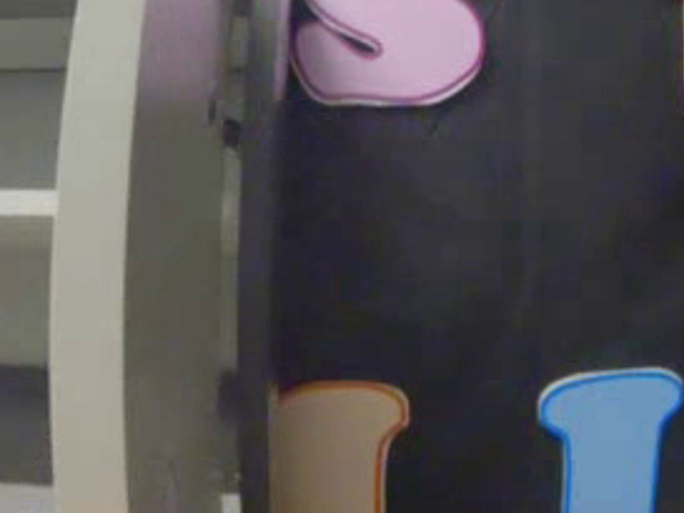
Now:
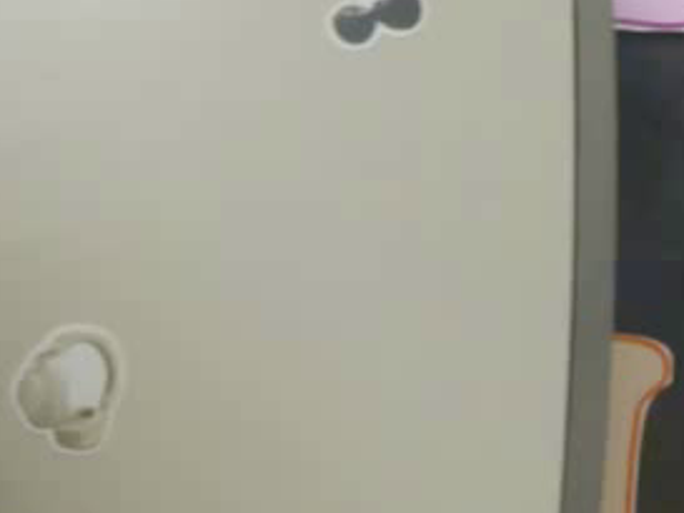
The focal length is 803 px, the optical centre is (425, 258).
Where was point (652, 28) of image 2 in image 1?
[388, 102]
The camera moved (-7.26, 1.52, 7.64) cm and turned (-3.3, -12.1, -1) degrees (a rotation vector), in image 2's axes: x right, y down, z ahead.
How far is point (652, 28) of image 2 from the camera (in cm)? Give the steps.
In image 1: (388, 102)
Lens distortion: too large to triangulate
Depth ~ 64.0 cm
